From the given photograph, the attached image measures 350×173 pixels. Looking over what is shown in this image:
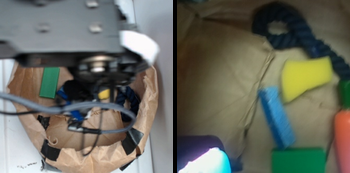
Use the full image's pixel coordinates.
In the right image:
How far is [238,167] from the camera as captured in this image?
20.5cm

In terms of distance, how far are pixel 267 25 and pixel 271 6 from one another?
0.023 meters

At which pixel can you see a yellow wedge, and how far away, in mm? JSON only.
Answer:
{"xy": [306, 76], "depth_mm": 174}

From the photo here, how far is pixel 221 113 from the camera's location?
0.682ft

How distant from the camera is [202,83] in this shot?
212 mm

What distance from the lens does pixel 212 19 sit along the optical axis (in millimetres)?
208

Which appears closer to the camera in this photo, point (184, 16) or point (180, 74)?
point (184, 16)

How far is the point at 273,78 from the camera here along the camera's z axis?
20.4 centimetres

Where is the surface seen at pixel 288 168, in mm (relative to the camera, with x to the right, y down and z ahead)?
(27, 92, 190)

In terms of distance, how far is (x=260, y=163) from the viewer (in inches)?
8.04

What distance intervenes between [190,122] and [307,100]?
0.461 ft

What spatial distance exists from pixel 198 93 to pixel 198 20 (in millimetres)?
87

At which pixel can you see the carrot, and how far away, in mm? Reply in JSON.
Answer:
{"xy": [348, 146], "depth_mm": 169}

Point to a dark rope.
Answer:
(303, 36)

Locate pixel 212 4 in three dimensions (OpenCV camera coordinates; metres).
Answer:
(-0.053, -0.084, 0.179)

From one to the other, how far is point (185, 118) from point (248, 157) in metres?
0.088

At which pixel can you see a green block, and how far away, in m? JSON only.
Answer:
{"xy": [298, 162], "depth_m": 0.189}

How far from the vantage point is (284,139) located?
7.05 inches

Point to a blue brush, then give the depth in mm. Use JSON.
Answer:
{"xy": [277, 117], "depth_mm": 178}

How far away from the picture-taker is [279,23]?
19.3 cm
